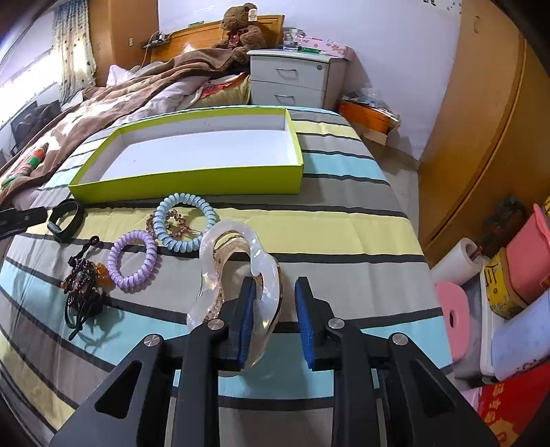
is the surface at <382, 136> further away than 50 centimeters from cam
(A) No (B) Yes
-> B
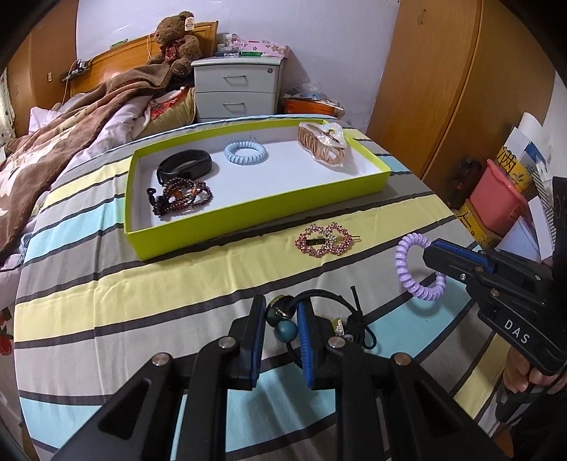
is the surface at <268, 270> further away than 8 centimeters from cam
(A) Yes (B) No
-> A
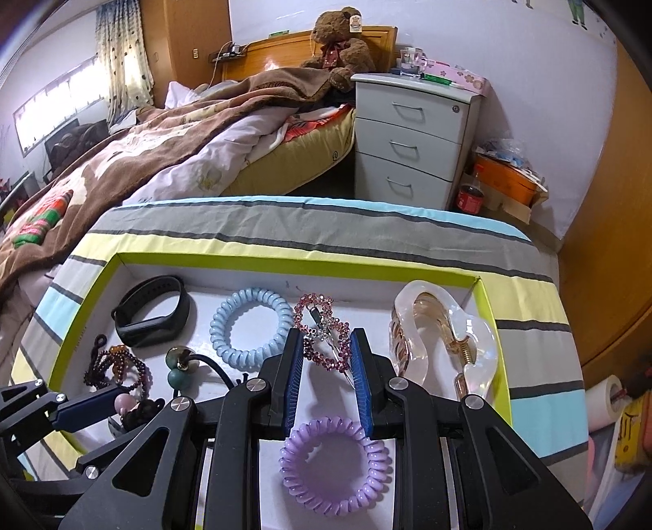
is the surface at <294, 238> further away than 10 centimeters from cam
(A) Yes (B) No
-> A
